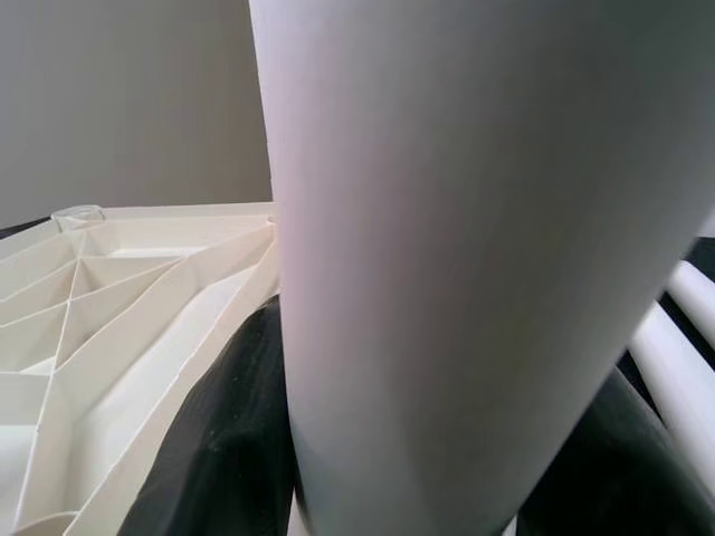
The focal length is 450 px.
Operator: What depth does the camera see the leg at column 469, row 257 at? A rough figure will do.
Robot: about 5 centimeters
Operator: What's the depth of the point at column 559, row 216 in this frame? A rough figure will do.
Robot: about 5 centimeters
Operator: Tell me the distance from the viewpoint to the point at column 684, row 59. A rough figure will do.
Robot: about 4 centimeters
